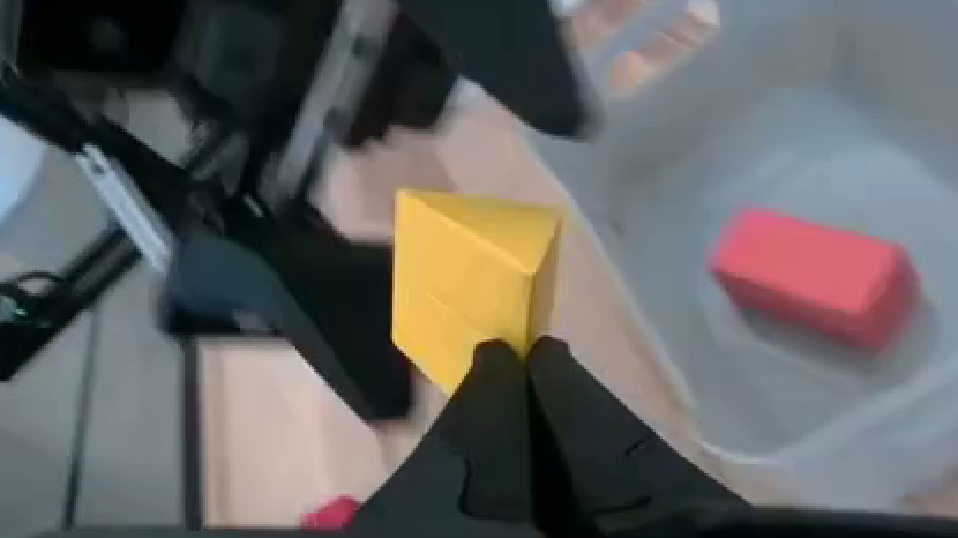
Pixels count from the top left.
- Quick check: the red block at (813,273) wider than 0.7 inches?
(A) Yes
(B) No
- (A)
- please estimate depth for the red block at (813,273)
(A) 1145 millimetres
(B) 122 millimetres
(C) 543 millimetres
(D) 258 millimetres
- (D)
